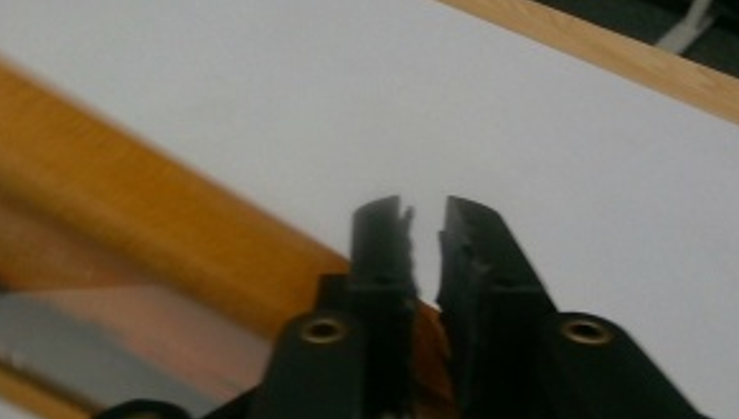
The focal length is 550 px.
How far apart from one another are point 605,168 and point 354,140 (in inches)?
6.01

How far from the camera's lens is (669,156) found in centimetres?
33.9

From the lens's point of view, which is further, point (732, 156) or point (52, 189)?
point (732, 156)

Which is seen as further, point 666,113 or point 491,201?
point 666,113

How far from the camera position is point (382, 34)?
1.407 feet

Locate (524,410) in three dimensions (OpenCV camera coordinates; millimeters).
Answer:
(21, 28, 75)

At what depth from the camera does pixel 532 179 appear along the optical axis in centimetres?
32.5

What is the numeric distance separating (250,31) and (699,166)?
1.073 feet

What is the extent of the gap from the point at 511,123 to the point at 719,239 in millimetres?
136

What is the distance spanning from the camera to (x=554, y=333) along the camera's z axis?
69 millimetres

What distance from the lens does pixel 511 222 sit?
302mm

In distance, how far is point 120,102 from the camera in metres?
0.370

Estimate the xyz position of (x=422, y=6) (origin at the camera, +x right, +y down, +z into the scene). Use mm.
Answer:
(44, -167, 458)

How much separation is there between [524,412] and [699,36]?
1.849 metres

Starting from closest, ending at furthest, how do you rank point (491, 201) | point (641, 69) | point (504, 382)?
point (504, 382) < point (491, 201) < point (641, 69)

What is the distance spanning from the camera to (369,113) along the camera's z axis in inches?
14.34

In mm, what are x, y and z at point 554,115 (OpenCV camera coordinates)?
(122, -62, 364)

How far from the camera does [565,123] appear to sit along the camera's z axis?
0.359 meters

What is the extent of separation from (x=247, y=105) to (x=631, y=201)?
0.804 ft

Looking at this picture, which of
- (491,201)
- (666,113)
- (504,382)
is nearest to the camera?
(504,382)

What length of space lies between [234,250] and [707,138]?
355mm

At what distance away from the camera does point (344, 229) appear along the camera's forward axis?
299mm

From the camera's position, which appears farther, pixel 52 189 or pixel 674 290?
pixel 674 290
